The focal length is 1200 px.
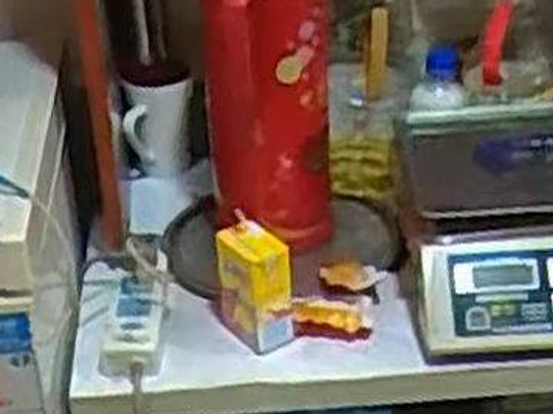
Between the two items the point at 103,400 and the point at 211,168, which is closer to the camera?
the point at 103,400

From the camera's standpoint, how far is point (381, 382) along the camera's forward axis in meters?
1.064

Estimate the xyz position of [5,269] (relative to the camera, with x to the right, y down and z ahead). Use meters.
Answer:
(-0.210, 0.048, 0.917)

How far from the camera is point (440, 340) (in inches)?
42.85

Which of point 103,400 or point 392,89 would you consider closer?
point 103,400

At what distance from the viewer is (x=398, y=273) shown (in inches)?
47.18

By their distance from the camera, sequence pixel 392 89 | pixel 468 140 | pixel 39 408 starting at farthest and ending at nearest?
pixel 392 89 > pixel 468 140 > pixel 39 408

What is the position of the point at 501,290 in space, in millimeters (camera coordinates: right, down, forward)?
(196, 74, 1070)

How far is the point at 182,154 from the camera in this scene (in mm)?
1411

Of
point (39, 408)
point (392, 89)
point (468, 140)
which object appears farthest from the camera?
point (392, 89)

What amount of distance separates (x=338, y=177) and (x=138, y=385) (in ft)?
1.362

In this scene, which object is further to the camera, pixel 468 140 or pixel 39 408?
pixel 468 140

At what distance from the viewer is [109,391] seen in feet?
3.531

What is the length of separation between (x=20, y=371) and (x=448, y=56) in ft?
1.888

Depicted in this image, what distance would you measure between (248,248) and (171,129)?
359mm

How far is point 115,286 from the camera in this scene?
3.832 ft

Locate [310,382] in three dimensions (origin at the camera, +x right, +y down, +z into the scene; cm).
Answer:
(3.0, 15.7, 107.8)

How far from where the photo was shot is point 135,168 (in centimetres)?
138.7

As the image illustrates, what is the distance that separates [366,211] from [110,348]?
36.6 cm

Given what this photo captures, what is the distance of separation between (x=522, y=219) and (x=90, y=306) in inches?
16.52

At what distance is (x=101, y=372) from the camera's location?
3.573ft

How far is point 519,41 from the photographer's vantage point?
1365mm

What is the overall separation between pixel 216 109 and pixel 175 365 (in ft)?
1.032
